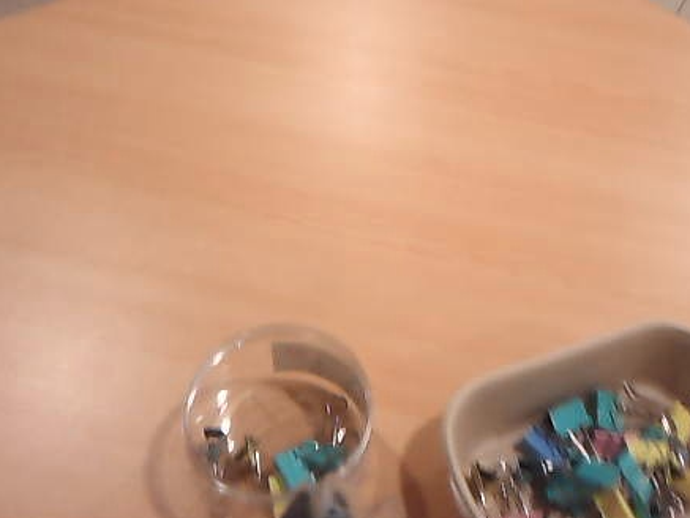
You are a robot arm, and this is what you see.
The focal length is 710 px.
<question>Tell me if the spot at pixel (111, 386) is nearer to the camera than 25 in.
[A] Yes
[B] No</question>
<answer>A</answer>
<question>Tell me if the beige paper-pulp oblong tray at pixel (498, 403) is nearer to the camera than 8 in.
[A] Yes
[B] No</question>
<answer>B</answer>
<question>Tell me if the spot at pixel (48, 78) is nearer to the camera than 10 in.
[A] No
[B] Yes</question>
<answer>A</answer>
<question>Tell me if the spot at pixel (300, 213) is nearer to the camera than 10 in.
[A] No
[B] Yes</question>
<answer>A</answer>
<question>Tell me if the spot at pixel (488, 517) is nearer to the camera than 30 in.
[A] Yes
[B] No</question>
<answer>A</answer>
